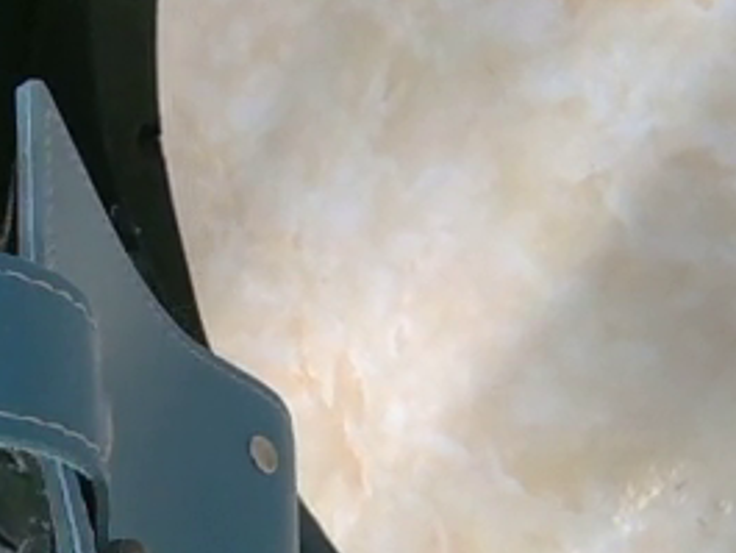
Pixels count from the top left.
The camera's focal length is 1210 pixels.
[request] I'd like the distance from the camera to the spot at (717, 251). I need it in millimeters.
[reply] 359 mm.
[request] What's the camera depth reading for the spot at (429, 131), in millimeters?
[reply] 441 mm.
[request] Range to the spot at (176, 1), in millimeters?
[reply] 565 mm.
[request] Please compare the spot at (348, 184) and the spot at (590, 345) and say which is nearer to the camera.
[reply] The spot at (590, 345).
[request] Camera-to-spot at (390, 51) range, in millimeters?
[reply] 461 mm.
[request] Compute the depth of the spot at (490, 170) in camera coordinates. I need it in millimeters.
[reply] 420 mm.
